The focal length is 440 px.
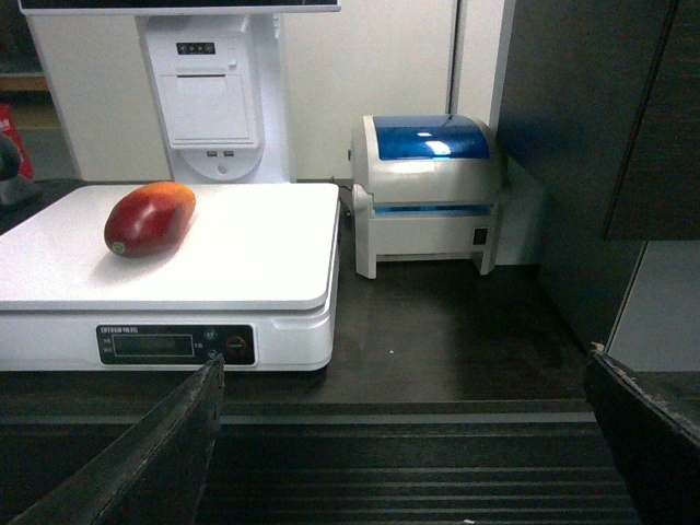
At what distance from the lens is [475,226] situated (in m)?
0.51

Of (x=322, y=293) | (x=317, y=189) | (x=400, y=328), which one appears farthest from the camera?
(x=317, y=189)

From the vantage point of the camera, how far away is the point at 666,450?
0.07 metres

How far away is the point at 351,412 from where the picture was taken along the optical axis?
37.9 centimetres

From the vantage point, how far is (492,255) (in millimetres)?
543

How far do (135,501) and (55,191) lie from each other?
37.07 inches

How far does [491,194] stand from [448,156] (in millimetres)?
64

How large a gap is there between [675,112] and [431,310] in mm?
300

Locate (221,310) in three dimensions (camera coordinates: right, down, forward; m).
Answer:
(-0.111, 0.031, 0.359)

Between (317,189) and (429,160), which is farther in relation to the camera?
(317,189)

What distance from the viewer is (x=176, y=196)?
42.3cm

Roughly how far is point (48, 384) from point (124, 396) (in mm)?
74

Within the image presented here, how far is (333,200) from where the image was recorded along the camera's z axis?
0.54 metres

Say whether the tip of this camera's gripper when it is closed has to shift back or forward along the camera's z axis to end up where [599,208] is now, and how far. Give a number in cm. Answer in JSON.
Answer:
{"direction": "forward", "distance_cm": 17.5}

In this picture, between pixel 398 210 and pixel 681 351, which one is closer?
pixel 681 351

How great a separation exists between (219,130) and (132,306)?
0.33m

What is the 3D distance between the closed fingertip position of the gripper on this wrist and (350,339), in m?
0.35

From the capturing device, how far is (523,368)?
0.41 meters

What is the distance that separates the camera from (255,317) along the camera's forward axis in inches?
14.13

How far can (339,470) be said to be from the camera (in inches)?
16.13

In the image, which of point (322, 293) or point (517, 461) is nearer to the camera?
point (322, 293)

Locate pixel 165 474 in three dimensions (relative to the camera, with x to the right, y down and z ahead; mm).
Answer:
(-32, 34, 74)

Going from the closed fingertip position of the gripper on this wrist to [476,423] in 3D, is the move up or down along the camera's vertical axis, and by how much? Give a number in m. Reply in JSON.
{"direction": "down", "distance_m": 0.112}

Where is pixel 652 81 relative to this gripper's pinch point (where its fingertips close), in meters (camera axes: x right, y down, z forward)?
(0.147, -0.124, 0.130)

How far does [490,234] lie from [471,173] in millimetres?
78

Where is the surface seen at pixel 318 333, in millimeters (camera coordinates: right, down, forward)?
(-33, 51, 371)

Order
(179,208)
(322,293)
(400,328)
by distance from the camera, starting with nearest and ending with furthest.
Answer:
(322,293) < (179,208) < (400,328)
